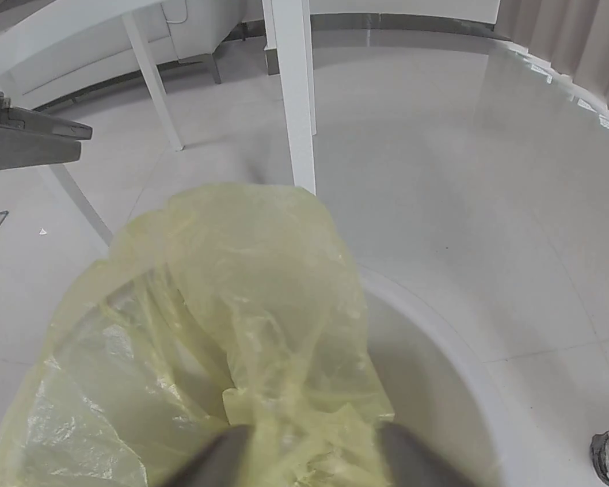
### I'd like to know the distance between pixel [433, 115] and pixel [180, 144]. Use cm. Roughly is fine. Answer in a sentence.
The segment joining pixel [433, 115] and pixel [180, 144] has a length of 67 cm.

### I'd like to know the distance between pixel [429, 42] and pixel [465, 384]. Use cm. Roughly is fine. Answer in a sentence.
The segment joining pixel [429, 42] and pixel [465, 384] has a length of 171 cm.

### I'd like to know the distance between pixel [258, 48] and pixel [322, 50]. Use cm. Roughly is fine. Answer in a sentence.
The segment joining pixel [258, 48] and pixel [322, 50] has a length of 34 cm.

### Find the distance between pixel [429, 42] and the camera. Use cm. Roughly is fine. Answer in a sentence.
By my estimate, pixel [429, 42] is 130 cm from the camera.

